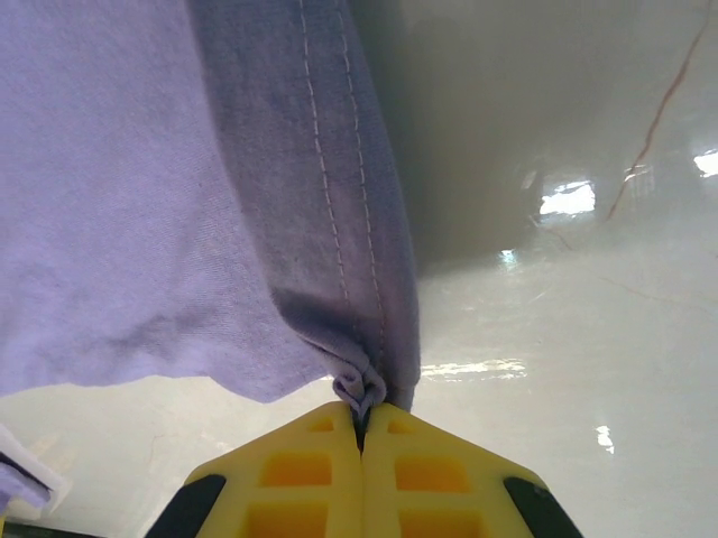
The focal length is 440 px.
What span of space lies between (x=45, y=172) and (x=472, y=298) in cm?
12.1

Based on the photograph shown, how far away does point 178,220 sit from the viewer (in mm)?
117

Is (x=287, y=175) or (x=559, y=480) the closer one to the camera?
(x=287, y=175)

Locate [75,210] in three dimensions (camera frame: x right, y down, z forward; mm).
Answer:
(-82, -17, 128)

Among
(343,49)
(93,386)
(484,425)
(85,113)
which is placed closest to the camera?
(343,49)

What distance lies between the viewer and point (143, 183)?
0.372 ft

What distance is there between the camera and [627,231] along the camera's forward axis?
8.7 centimetres

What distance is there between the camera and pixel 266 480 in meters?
0.067

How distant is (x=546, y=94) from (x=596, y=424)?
9.4 cm

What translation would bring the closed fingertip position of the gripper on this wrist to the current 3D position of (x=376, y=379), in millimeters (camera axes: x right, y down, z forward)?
(3, -9, 3)

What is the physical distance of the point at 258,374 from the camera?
0.144m

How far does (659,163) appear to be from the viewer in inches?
3.08

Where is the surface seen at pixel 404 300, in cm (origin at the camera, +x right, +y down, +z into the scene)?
(1.1, 0.7, 10.2)

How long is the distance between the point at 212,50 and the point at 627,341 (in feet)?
0.364

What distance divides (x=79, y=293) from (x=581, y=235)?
0.156 m

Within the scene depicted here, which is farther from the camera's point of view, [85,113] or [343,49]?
[85,113]

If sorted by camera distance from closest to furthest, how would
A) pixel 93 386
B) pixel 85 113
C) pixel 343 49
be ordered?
pixel 343 49, pixel 85 113, pixel 93 386

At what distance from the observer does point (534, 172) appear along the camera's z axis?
0.281ft

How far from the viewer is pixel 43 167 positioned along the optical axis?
121 millimetres

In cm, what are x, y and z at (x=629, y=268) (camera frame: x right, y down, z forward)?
(5.7, 0.0, 9.2)

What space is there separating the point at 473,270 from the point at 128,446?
0.736ft

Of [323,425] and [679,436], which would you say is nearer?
[323,425]

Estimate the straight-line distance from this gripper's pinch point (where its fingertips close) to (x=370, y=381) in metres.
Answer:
0.010

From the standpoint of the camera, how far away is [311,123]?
87mm

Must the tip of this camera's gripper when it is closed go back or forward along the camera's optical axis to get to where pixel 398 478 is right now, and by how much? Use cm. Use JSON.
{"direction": "back", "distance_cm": 2.4}

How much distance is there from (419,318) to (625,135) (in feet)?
0.186

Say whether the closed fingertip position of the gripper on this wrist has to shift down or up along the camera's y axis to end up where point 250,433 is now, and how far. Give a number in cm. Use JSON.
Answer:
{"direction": "down", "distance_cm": 3.6}
